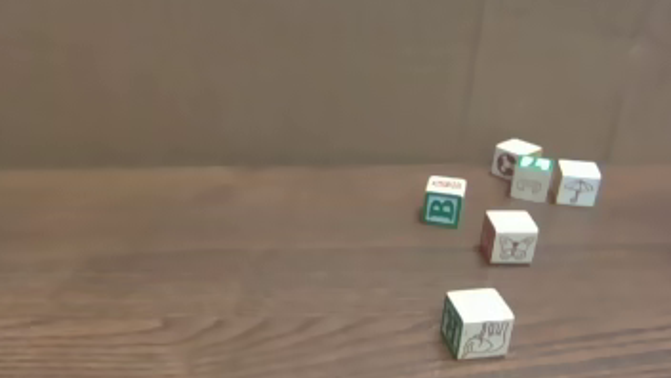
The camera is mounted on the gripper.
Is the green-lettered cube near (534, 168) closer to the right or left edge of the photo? right
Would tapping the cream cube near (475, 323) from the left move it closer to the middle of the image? no
